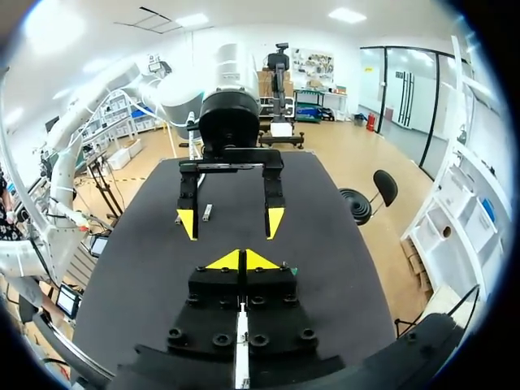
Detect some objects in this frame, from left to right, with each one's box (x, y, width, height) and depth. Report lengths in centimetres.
white shelving rack: [84, 91, 74, 58], 348.7 cm
white storage bin: [108, 149, 23, 21], 243.3 cm
white storage bin: [126, 139, 16, 19], 277.9 cm
pegboard with tools: [292, 48, 42, 38], 295.9 cm
black swivel stool: [340, 170, 58, 56], 94.8 cm
red fire extinguisher: [366, 113, 9, 19], 303.5 cm

